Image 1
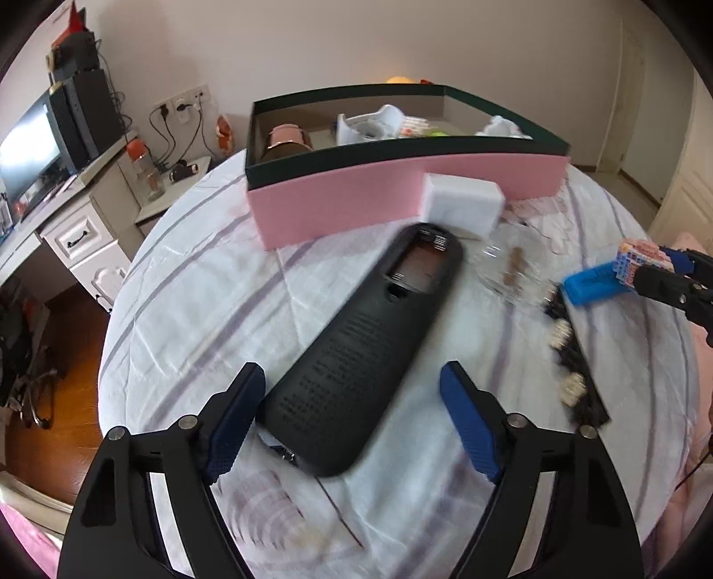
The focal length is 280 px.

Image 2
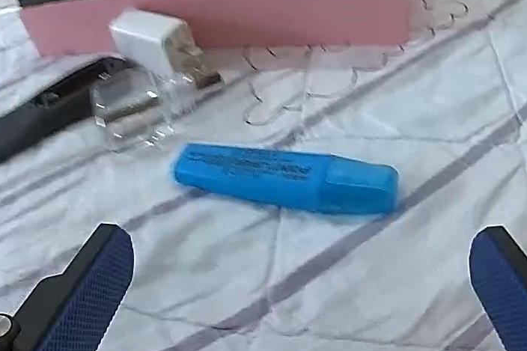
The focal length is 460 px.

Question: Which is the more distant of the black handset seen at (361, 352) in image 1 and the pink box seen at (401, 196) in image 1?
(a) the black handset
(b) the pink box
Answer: b

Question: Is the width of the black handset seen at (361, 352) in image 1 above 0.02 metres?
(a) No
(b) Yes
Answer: b

